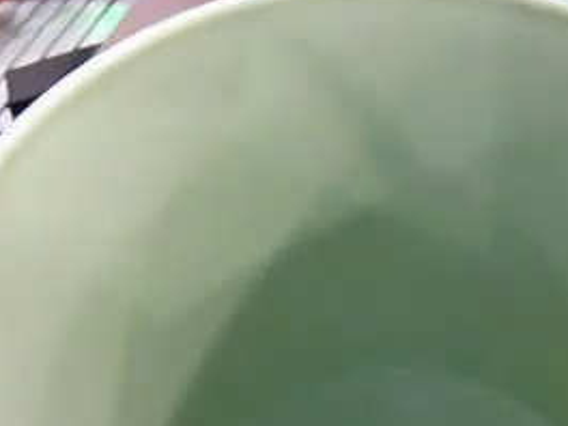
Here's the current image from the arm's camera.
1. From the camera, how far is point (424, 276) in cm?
13.6 cm
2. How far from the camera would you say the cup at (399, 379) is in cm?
14.9 cm
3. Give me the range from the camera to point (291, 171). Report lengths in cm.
12.6 cm
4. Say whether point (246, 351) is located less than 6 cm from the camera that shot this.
no
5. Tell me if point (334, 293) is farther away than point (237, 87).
yes
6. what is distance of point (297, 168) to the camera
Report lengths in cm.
12.5 cm
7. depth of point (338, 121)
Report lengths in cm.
12.2 cm
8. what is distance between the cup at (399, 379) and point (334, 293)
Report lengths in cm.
2.5 cm
